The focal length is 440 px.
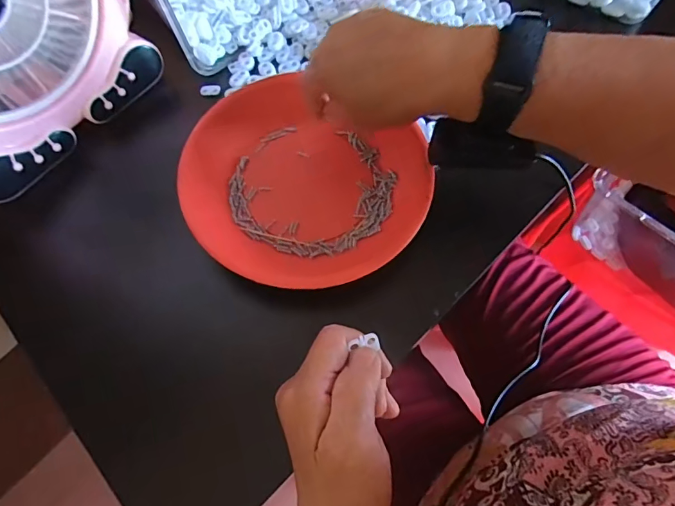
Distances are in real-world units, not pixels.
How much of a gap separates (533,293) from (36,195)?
50.9 cm

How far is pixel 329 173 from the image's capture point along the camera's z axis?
0.374m

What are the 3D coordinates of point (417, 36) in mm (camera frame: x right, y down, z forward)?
(48, -131, 263)

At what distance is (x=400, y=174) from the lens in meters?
0.360

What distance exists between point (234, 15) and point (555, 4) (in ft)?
1.069

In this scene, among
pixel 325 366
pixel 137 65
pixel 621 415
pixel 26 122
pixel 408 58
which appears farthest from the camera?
pixel 137 65

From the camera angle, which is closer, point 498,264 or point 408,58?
point 408,58

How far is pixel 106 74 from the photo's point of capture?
0.386 meters

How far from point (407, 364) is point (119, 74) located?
0.447 meters

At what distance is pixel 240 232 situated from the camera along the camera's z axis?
1.121 feet

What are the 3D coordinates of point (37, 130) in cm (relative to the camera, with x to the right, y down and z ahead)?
(-25.3, -10.4, 36.8)

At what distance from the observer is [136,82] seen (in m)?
0.405

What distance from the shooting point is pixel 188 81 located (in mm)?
462

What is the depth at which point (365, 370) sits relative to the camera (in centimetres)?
23.0

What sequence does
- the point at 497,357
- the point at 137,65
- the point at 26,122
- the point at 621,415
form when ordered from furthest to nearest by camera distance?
the point at 497,357 > the point at 137,65 > the point at 26,122 > the point at 621,415

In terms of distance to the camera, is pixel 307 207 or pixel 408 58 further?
pixel 307 207

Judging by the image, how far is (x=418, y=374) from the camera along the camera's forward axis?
546 mm

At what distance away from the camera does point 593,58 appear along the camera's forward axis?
0.787ft

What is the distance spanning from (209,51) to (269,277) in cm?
25.0

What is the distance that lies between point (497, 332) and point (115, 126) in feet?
1.436

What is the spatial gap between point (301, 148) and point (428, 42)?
0.502ft

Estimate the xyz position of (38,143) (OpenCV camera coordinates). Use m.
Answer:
(-0.255, -0.093, 0.372)

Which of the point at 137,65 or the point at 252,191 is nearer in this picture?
the point at 252,191
